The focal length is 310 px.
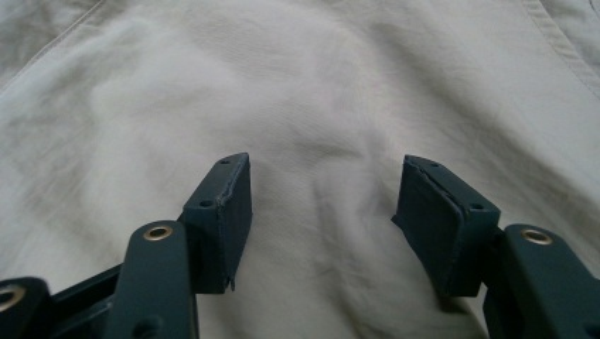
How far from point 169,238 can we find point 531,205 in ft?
0.405

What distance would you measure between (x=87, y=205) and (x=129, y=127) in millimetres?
36

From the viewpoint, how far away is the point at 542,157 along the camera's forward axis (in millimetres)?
123

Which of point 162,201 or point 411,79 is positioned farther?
point 411,79

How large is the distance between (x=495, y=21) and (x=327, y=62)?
9.7 cm

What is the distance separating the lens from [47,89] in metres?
0.139

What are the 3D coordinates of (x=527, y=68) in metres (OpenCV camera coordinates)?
(0.110, -0.049, 0.146)

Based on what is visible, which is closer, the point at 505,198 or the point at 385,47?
the point at 505,198

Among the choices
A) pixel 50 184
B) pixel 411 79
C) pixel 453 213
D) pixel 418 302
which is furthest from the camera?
pixel 411 79

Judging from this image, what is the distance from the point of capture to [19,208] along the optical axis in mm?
115

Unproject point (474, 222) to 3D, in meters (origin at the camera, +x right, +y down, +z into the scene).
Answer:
(0.040, 0.012, 0.070)

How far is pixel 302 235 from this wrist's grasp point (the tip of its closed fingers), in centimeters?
1.7

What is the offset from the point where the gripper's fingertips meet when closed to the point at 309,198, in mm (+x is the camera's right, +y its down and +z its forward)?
(-5, 2, 5)

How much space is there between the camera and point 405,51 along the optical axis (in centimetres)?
15.1

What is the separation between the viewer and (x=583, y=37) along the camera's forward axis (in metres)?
0.157

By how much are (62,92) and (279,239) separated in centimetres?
12.4

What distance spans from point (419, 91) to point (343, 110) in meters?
0.038

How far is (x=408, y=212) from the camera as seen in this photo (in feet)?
0.306

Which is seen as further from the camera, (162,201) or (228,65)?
(228,65)

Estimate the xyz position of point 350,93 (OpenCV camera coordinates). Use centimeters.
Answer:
(2.3, -3.5, 13.8)

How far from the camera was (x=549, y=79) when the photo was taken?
0.143 metres

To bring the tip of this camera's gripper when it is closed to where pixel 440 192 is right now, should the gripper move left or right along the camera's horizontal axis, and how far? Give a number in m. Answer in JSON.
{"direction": "right", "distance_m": 0.027}

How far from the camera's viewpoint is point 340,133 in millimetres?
127

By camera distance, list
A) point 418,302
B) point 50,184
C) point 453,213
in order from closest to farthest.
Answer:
point 453,213
point 418,302
point 50,184

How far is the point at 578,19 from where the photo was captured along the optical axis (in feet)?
0.540

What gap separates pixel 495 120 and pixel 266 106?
0.099 meters

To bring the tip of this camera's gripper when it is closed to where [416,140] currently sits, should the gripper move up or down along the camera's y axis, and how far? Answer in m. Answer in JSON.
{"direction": "up", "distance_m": 0.021}
